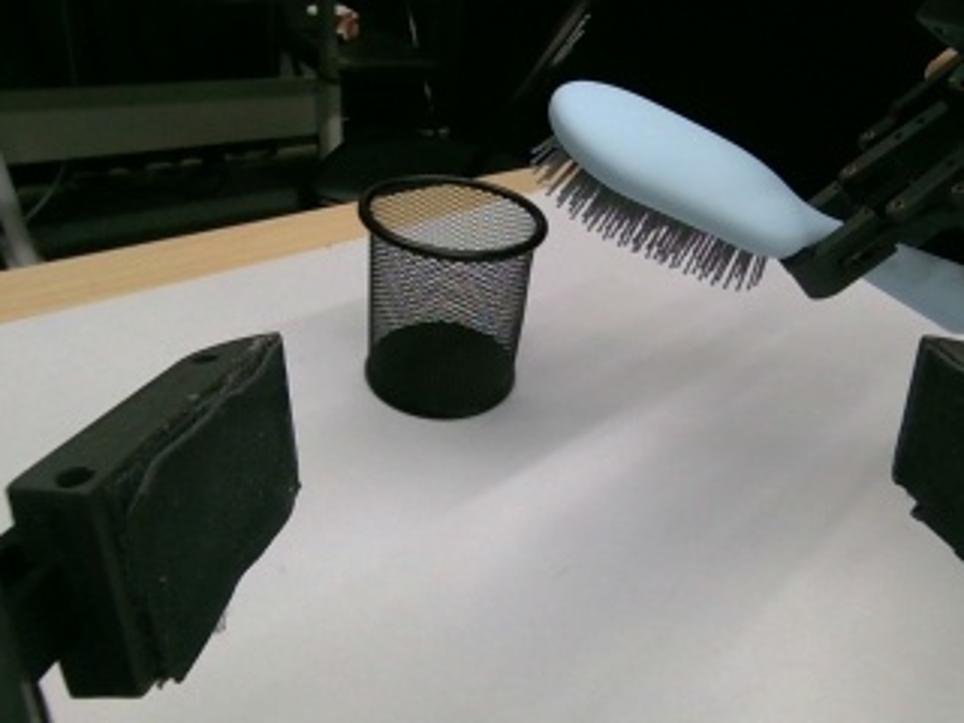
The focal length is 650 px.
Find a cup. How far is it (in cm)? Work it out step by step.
Location: (453, 227)
Edges: (453, 179), (453, 417)
Apparent size = 417 - 179 = 238 px
Actual size ≈ 12.7 cm
Distance from the camera = focal length * actual size / apparent size = 650 * 12.7 / 238 = 34.7 cm
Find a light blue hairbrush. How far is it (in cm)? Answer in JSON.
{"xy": [664, 188], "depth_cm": 25.3}
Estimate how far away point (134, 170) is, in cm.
194.5
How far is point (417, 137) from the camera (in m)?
1.326
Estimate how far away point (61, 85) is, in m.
1.689
